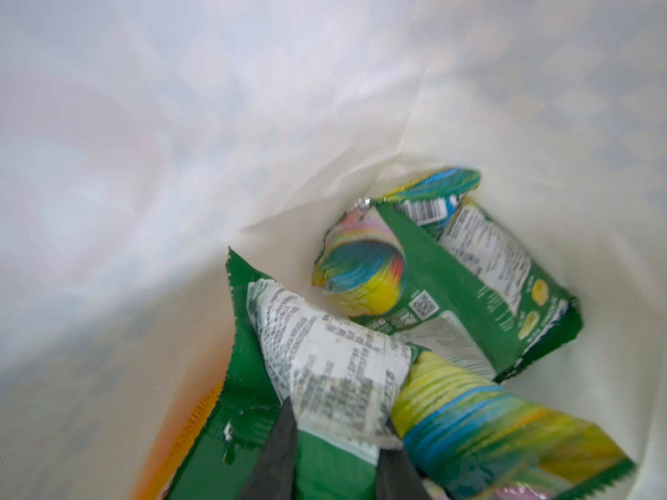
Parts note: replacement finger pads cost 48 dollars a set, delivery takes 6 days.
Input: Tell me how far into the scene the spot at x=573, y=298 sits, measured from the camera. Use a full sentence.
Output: The picture puts the spot at x=573, y=298 at a depth of 15.9cm.
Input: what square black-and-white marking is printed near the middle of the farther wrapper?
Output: a QR code
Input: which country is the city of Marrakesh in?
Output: Marrakesh is in Morocco.
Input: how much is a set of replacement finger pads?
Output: 48 dollars
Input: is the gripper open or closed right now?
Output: It looks closed on something, with the dark fingertips pinching the crumpled wrapper at the bottom of the frame.
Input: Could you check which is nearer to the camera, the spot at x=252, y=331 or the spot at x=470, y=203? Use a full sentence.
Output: Between the spot at x=470, y=203 and the spot at x=252, y=331, the nearer to the camera turns out to be the spot at x=252, y=331.
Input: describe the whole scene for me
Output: The camera is looking down into a pale, whitish bag or liner holding some crumpled snack-style wrappers. Dark fingertips reach in from the bottom edge, and an orange item is partly visible at the lower left.
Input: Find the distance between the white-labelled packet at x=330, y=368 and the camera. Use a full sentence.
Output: The distance from the camera to the white-labelled packet at x=330, y=368 is 7.5cm.
